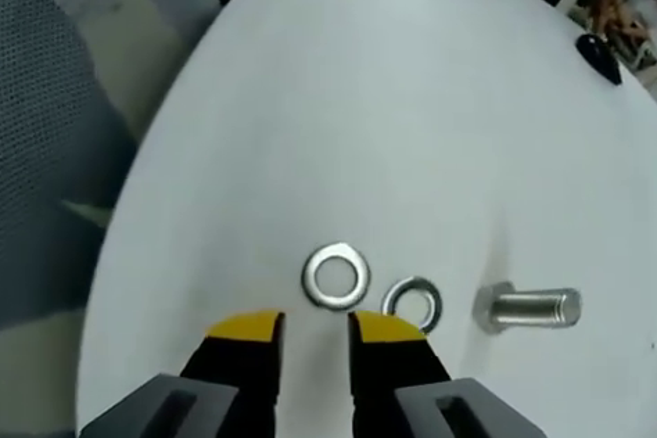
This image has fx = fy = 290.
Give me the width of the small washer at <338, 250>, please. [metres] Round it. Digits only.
0.03

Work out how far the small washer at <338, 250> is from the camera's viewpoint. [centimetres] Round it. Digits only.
15

